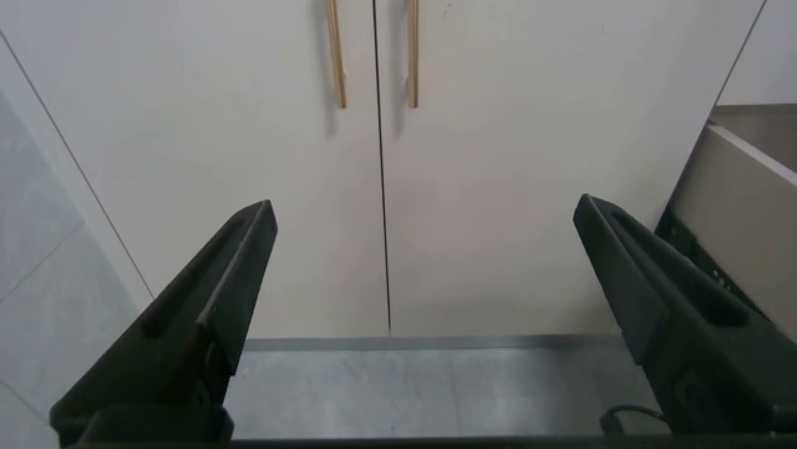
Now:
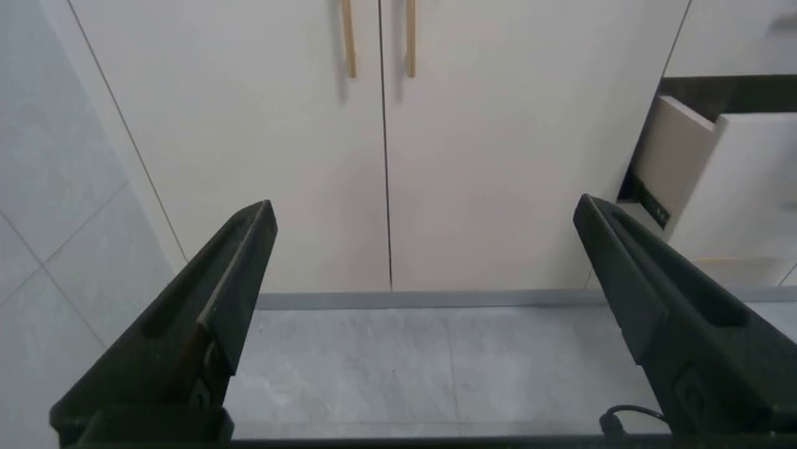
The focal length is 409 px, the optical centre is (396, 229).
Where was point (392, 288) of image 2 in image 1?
[391, 333]
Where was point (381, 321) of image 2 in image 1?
[379, 365]
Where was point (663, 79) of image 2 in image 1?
[716, 105]
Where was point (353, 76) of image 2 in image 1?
[342, 107]
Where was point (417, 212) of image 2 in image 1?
[420, 254]
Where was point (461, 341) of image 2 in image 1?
[467, 389]
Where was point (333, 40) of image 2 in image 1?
[318, 62]
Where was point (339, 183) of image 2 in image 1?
[329, 224]
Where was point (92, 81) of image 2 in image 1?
[29, 110]
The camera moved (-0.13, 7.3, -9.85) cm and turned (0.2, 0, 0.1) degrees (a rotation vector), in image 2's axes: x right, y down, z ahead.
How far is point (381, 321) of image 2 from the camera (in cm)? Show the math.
In image 1: (379, 365)
Lens distortion: small
Corrected for the turn = (379, 365) rotated by (-0.2, 0, -0.1) degrees = (379, 367)
Parallax in y = 367 - 321 = 46 px
Pixels from centre = 367 - 229 = 138 px
Depth = (focal length × move down - pixels from centre × move ahead) / parallax = (409 × 7.3 - 138 × (-9.85)) / 46 = (2985.7 - (-1359.3)) / 46 = 4345 / 46 = 94.5 cm
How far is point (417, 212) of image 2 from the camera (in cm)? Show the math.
In image 1: (420, 254)
Lens distortion: small
Corrected for the turn = (420, 254) rotated by (-0.2, 0, -0.1) degrees = (420, 255)
Parallax in y = 255 - 212 = 43 px
Pixels from centre = 255 - 229 = 26 px
Depth = (focal length × move down - pixels from centre × move ahead) / parallax = (409 × 7.3 - 26 × (-9.85)) / 43 = (2985.7 - (-256.1)) / 43 = 3241.8 / 43 = 75.4 cm
